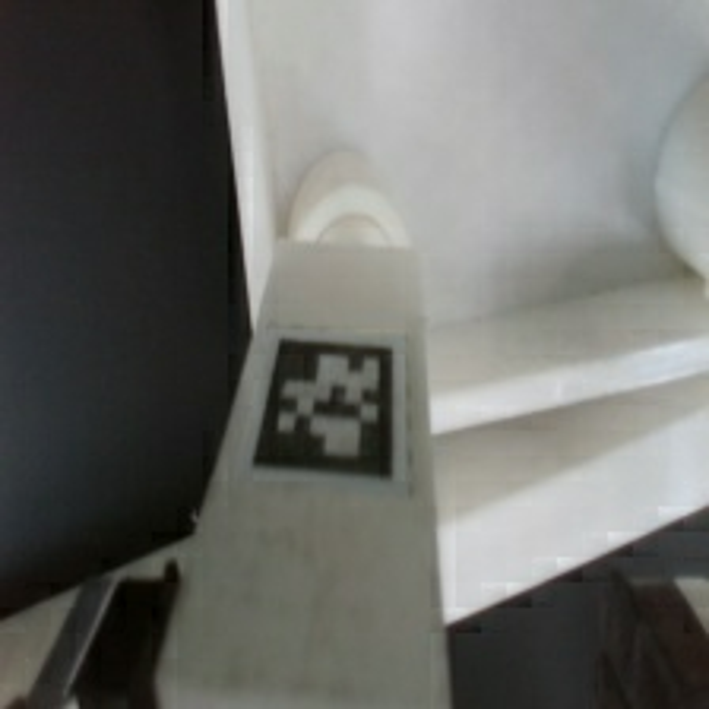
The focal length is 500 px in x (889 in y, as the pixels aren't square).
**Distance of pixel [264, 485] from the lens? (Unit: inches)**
2.6 in.

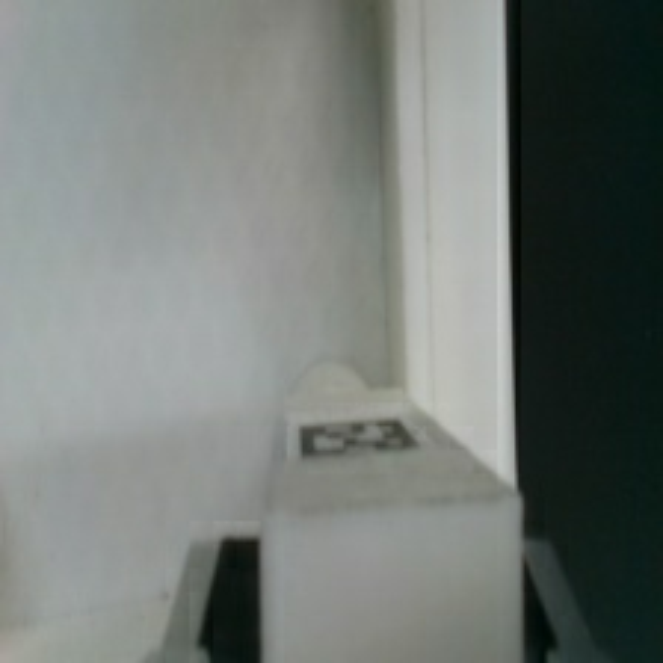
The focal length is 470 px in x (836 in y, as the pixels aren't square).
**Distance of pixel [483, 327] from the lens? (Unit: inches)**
4.7 in.

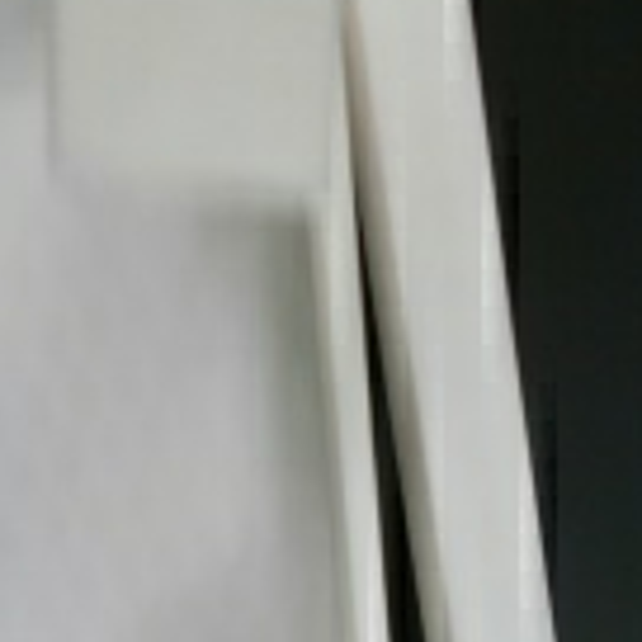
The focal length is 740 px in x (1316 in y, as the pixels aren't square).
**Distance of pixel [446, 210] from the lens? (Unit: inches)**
5.7 in.

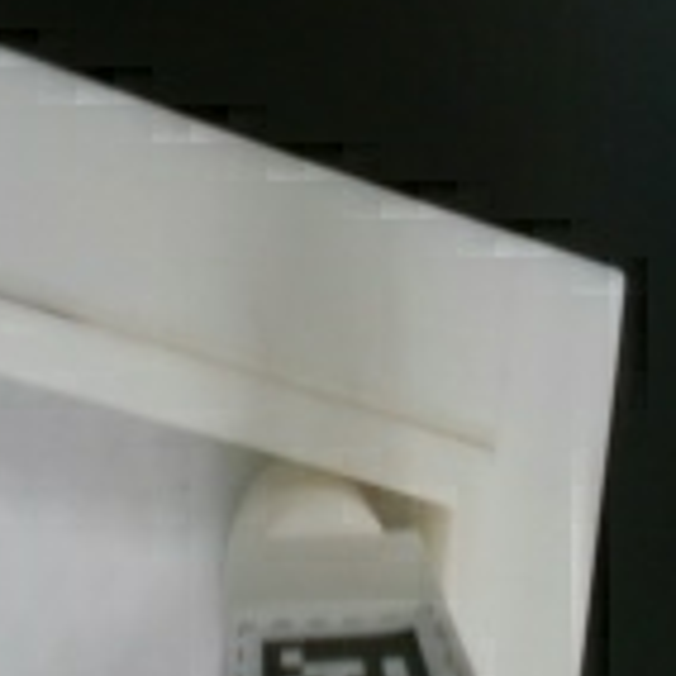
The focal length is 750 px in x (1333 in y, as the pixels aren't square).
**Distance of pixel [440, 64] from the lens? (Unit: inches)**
6.1 in.

